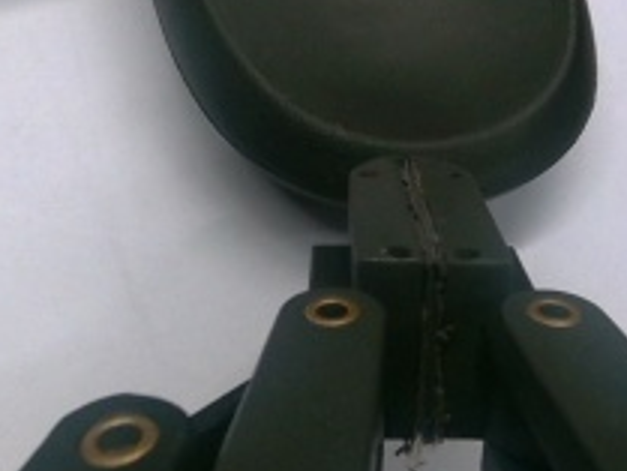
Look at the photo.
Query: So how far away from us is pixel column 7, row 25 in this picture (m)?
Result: It's 0.165 m away.
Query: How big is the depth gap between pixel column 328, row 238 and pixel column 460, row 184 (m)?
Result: Something like 0.030 m.
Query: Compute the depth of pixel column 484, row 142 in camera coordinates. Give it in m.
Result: Roughly 0.115 m from the viewpoint.
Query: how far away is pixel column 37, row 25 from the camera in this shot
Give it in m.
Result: The camera is 0.165 m from pixel column 37, row 25.
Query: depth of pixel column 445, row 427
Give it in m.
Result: It's about 0.084 m away.
